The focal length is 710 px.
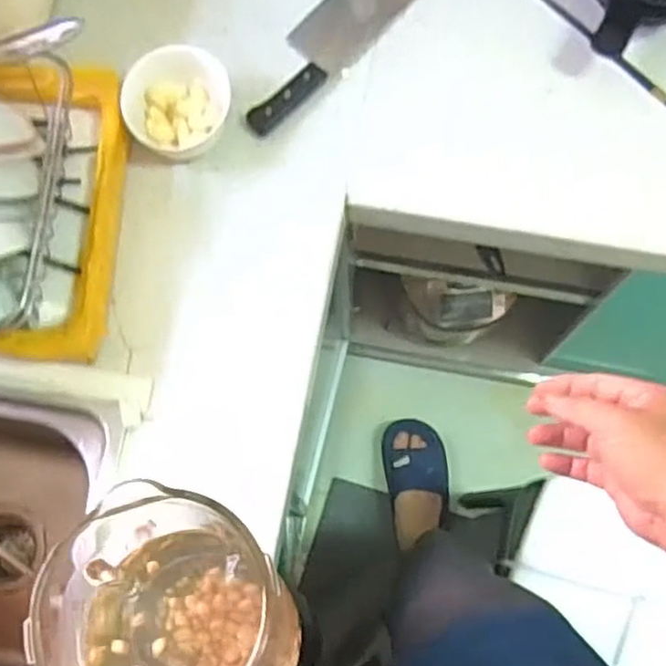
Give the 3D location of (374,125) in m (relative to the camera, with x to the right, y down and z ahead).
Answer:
(0.044, -0.216, 0.825)

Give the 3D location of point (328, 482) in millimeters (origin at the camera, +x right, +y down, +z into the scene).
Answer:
(-8, 304, 1390)

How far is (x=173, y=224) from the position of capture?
78.8 cm

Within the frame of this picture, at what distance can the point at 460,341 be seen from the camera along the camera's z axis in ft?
4.654

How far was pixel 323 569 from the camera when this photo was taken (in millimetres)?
1353

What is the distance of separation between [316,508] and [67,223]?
0.796 metres

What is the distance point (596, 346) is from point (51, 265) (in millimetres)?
1111

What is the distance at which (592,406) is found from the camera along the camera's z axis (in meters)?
0.485

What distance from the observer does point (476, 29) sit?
33.12 inches

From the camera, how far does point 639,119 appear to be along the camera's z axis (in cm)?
82.2

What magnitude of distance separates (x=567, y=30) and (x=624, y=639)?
0.708 metres

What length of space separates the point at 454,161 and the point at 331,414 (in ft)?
2.163

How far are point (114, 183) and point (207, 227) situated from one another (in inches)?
4.00

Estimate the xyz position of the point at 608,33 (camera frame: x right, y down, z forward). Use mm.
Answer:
(269, -284, 768)

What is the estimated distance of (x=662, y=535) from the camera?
45.4cm

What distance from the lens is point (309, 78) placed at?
0.809 meters

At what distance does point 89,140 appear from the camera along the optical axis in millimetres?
789
